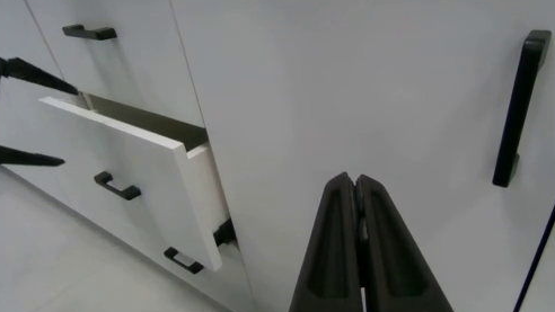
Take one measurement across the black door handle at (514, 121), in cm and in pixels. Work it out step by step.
True size ~ 9.9 cm
Edge pixels: (498, 184), (539, 31)
Size in pixels = sqrt((539 - 498)**2 + (184 - 31)**2) = 158 px
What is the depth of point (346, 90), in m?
0.314
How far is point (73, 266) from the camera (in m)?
1.018
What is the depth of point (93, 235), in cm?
109.0
